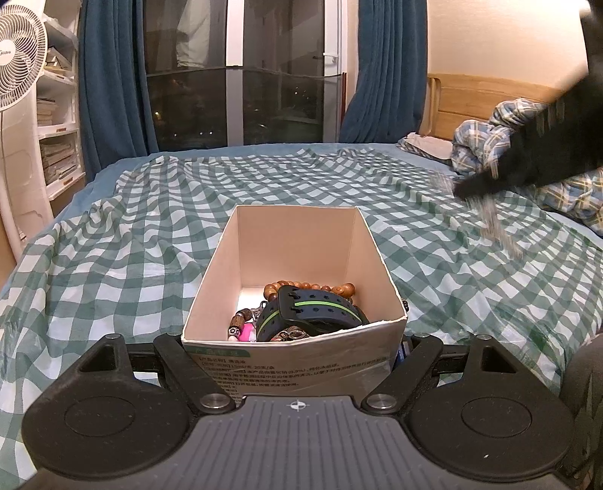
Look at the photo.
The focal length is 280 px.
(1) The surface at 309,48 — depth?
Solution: 144.9 cm
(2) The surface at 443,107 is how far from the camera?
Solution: 162.7 cm
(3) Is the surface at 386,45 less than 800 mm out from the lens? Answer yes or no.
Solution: No
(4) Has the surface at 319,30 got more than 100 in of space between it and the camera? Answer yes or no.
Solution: No
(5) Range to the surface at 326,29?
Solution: 140.0 cm
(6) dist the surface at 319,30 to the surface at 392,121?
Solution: 78.8 cm
